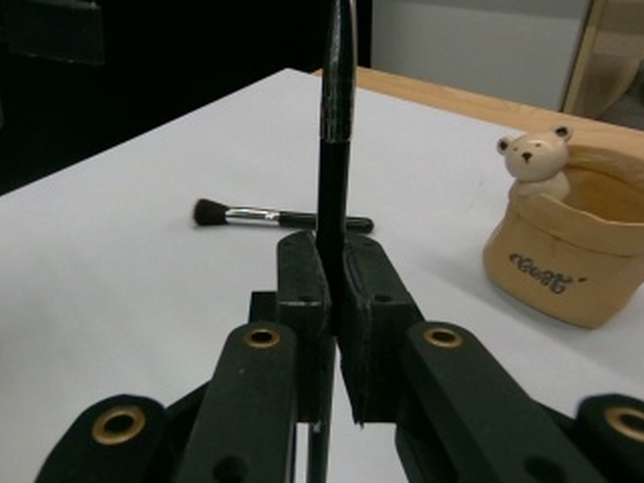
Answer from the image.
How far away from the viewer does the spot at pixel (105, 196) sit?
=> 40.8 centimetres.
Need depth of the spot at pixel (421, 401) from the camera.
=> 6.7 centimetres.
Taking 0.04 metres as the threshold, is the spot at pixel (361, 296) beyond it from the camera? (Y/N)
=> Y.
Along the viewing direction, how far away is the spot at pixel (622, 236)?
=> 21.1 centimetres.
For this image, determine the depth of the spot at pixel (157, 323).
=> 28.3 centimetres.
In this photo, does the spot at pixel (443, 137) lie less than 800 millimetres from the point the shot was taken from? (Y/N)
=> Y.
